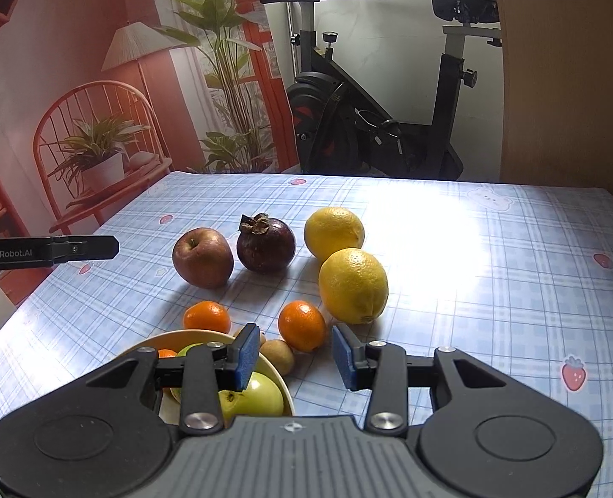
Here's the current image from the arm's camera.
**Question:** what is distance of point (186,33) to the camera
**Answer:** Maybe 0.802m.

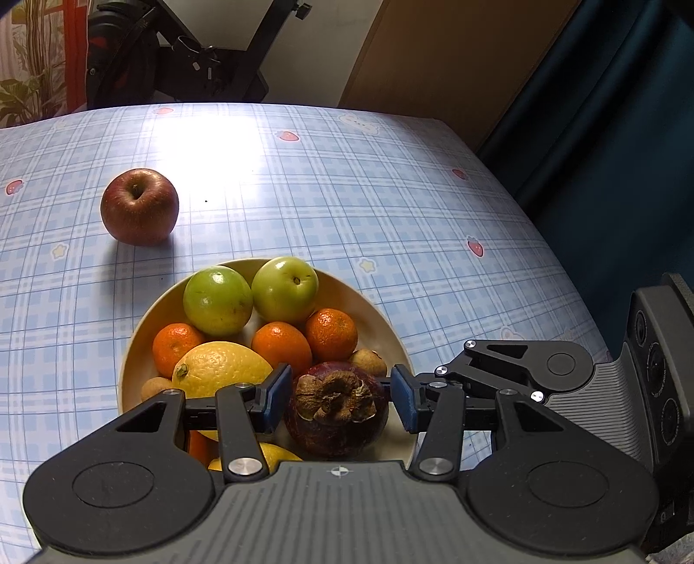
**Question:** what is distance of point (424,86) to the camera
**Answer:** Maybe 0.529m.

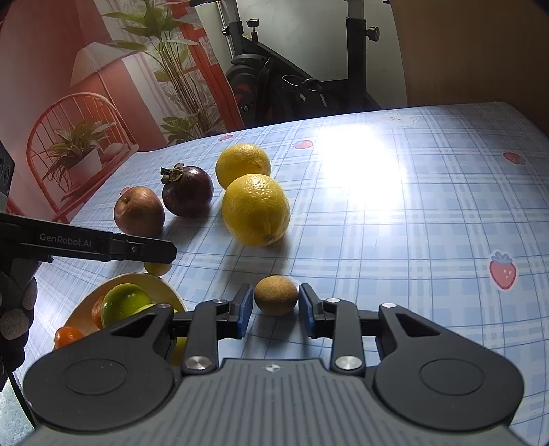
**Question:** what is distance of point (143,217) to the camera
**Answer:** Maybe 0.261m.

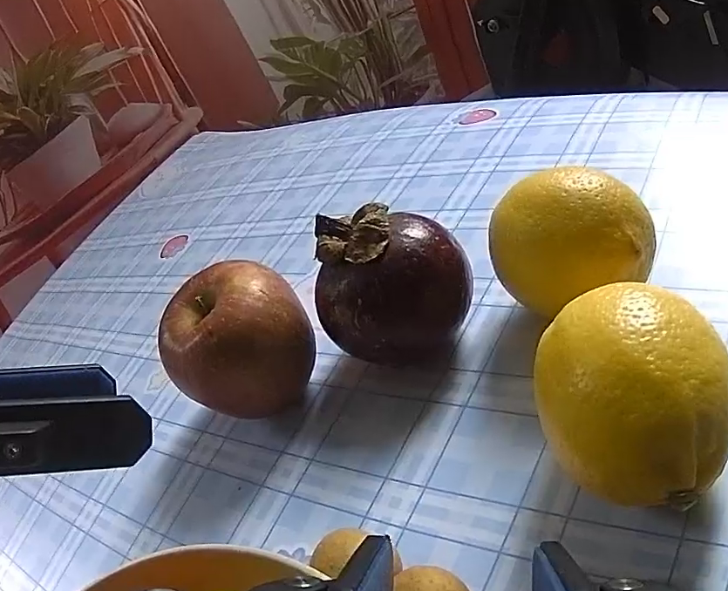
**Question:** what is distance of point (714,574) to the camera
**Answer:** Maybe 0.143m.

